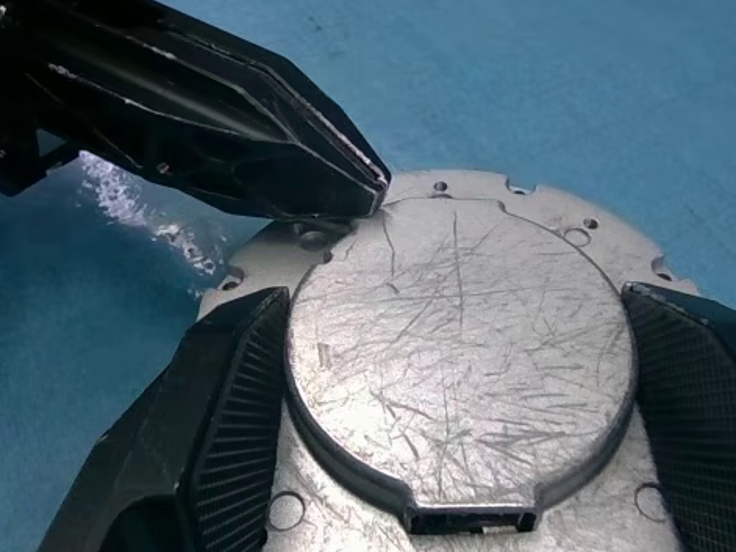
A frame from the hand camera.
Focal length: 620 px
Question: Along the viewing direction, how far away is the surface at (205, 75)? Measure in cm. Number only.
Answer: 10.4

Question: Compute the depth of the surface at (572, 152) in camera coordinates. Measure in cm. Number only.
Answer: 19.3

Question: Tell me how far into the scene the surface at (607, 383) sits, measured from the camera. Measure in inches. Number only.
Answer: 3.6

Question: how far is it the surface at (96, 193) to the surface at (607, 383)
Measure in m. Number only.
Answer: 0.141

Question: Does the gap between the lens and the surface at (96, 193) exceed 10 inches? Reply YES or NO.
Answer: NO

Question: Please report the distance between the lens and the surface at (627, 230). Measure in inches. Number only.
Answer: 4.4

